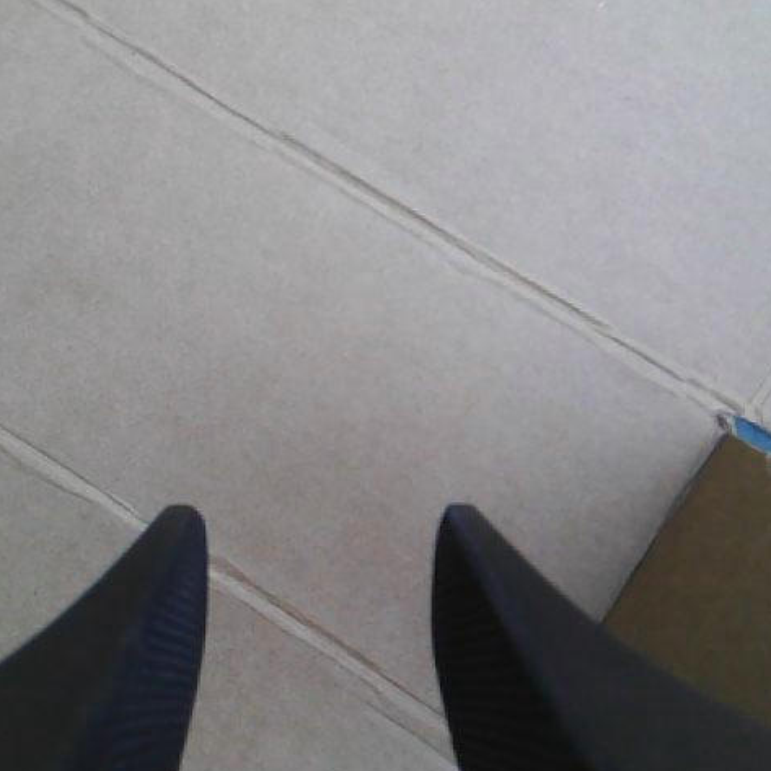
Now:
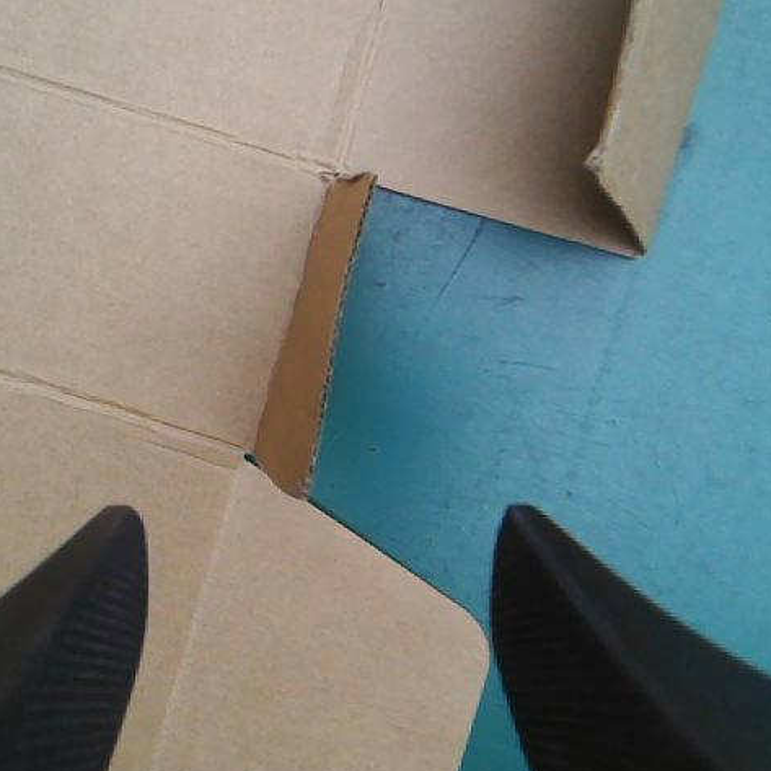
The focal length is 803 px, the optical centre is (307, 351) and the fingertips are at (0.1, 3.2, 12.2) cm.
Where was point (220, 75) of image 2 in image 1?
[611, 238]
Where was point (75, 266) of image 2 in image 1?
[333, 439]
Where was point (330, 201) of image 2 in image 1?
[718, 455]
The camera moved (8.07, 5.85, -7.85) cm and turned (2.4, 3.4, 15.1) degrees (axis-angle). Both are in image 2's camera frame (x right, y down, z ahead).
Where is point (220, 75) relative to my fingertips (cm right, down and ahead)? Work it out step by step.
In image 1: (611, 238)
Lens distortion: small
Corrected for the turn = (611, 238) rotated by (-2.4, -3.4, -15.1) degrees = (522, 207)
Disparity in x = 522 - 220 = 302 px
Pixels from centre = 522 - 307 = 215 px
Depth = (focal length * move right - pixels from centre * move ahead) / disparity = (803 * 8.07 - 215 * (-7.85)) / 302 = (6480.21 - (-1687.75)) / 302 = 8167.96 / 302 = 27.0 cm
Right of the camera = (x - centre x) * depth / focal length = (220 - 307) * 27.0 / 803 = -2.9 cm
Down from the camera = (y - centre y) * depth / focal length = (75 - 351) * 27.0 / 803 = -9.3 cm
Offset = (right, down, depth) - fingertips = (-2.9, -9.3, 27.0) - (0.1, 3.2, 12.2) = (-3.0, -12.5, 14.8) cm
Between the fingers? no
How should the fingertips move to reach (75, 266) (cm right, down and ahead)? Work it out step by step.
In image 1: (333, 439)
Lens distortion: small
Corrected for the turn = (333, 439) rotated by (-2.4, -3.4, -15.1) degrees = (312, 469)
Disparity in x = 312 - 75 = 237 px
Pixels from centre = 312 - 307 = 5 px
Depth = (focal length * move right - pixels from centre * move ahead) / disparity = (803 * 8.07 - 5 * (-7.85)) / 237 = (6480.21 - (-39.25)) / 237 = 6519.46 / 237 = 27.5 cm
Right of the camera = (x - centre x) * depth / focal length = (75 - 307) * 27.5 / 803 = -7.9 cm
Down from the camera = (y - centre y) * depth / focal length = (266 - 351) * 27.5 / 803 = -2.9 cm
Offset = (right, down, depth) - fingertips = (-7.9, -2.9, 27.5) - (0.1, 3.2, 12.2) = (-8.0, -6.1, 15.3) cm
Between the fingers? no
